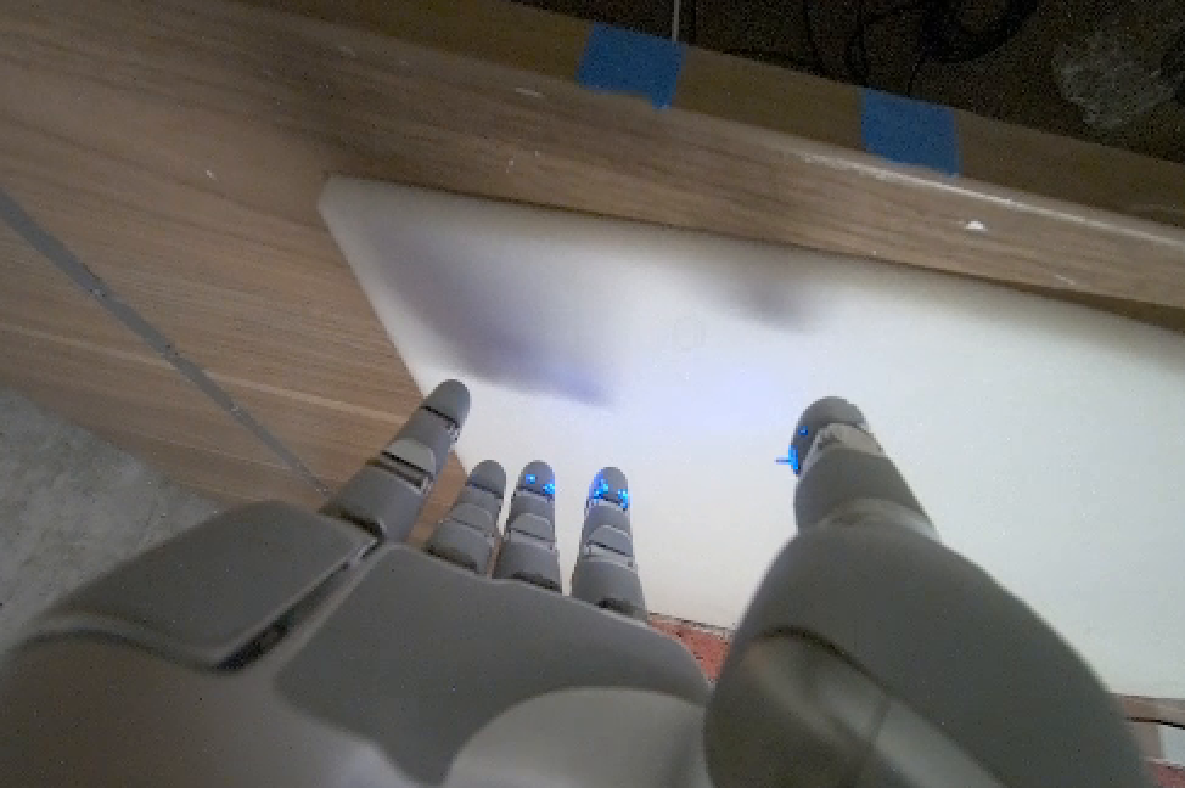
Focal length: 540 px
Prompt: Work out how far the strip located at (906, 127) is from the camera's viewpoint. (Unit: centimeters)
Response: 12.4cm.

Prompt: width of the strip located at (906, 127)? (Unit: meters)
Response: 0.013m.

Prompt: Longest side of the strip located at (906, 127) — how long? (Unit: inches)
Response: 0.9in.

